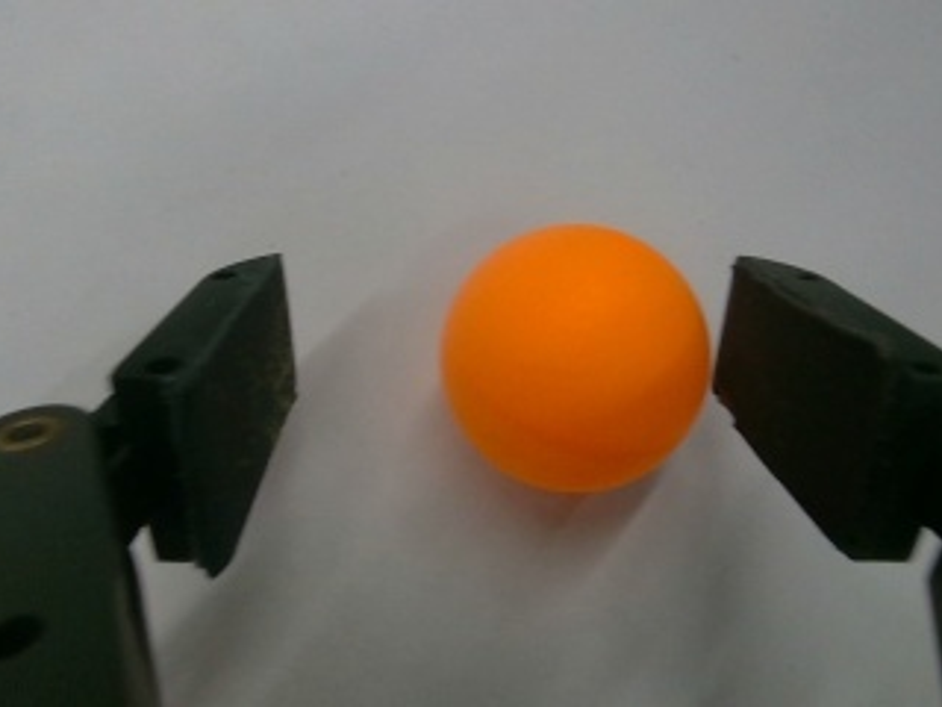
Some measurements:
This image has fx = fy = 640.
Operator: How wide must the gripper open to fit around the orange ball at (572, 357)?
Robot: 1.4 in
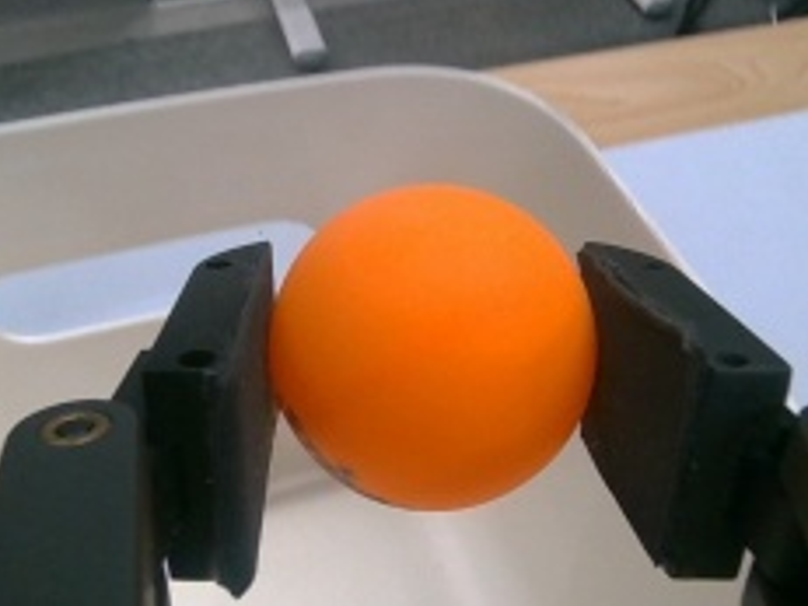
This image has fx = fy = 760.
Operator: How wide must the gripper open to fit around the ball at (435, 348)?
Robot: 1.8 in
